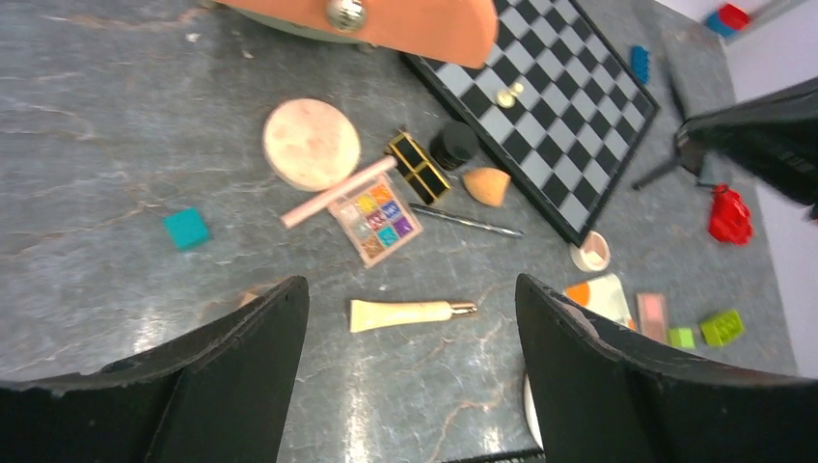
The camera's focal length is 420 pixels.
how far forward must the claw go to be level with the cream tube at pixel (405,313)
Measure in mm. Number only. -> 108
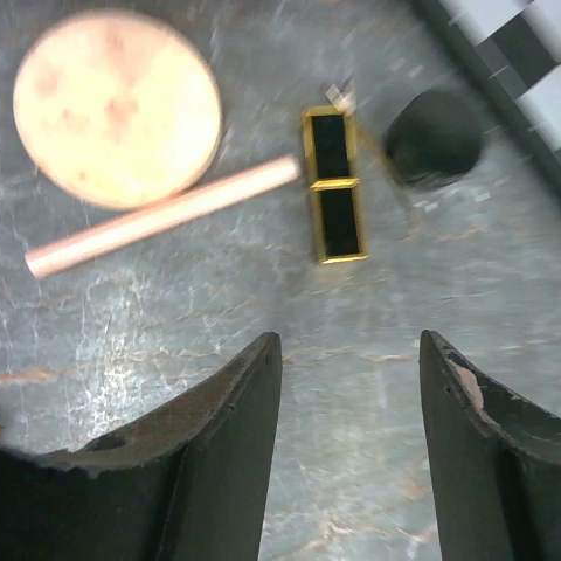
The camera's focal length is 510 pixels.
how far forward must the claw go to be level with the pink stick at pixel (161,216)
Measure in mm. Number only. -> 93
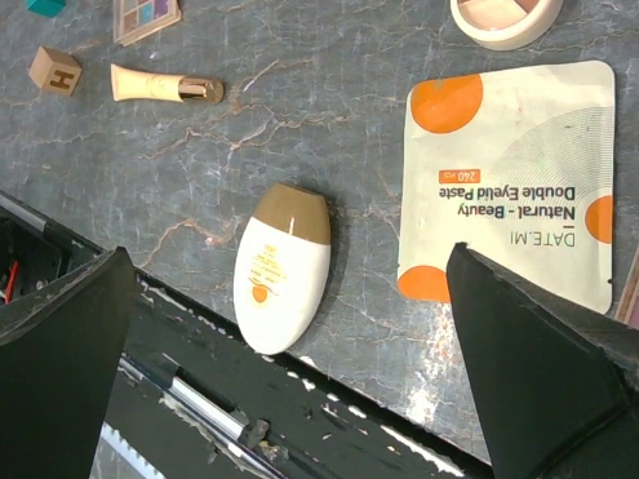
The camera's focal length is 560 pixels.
how far forward must the claw go to be level with the white-orange sachet at pixel (513,183)
Measure in mm. Number only. -> 88
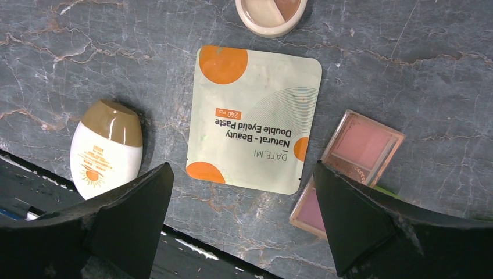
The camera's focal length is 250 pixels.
how far forward must the claw go to be level with the white-orange sachet at pixel (256,115)
Measure in mm. Number only. -> 62
